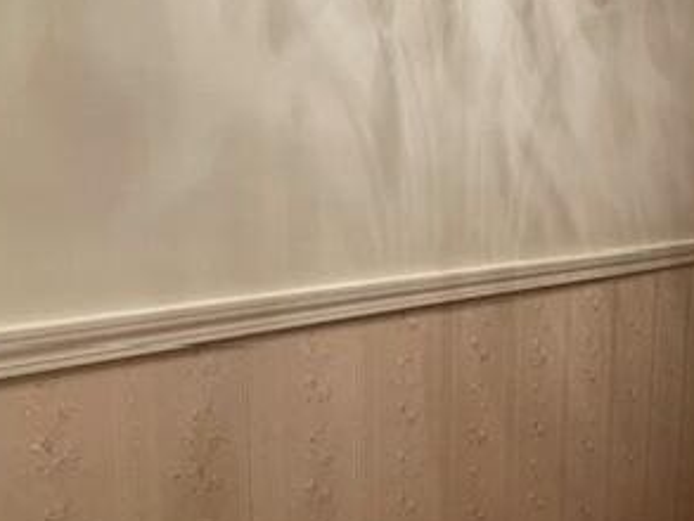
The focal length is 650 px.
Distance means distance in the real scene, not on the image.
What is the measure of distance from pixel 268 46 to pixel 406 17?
0.25m

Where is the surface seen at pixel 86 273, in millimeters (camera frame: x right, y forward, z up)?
(-301, 853, -14)

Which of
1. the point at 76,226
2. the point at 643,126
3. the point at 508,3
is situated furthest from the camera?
the point at 643,126

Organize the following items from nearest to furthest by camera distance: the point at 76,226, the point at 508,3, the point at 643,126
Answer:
the point at 76,226
the point at 508,3
the point at 643,126

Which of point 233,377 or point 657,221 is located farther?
point 657,221

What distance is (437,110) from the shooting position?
1097mm

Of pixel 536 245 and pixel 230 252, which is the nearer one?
pixel 230 252

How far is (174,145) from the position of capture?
34.9 inches

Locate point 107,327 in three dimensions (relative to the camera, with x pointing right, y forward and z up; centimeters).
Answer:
(-28, 85, -8)

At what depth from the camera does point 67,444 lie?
0.86 meters

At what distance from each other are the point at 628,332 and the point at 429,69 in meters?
0.83

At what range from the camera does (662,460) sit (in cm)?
163

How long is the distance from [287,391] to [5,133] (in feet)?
1.61

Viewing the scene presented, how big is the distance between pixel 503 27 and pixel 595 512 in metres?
1.13

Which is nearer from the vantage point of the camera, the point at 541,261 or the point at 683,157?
the point at 541,261

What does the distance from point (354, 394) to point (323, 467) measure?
0.12 meters

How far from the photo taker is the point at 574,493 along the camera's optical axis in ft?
4.69

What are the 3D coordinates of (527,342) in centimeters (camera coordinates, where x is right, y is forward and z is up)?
(37, 128, -17)

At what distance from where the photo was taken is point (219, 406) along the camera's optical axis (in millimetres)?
954

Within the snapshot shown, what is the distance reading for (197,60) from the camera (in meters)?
0.89

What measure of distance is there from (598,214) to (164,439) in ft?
3.19

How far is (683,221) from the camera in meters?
1.56

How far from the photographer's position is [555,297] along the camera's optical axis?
1.31 m
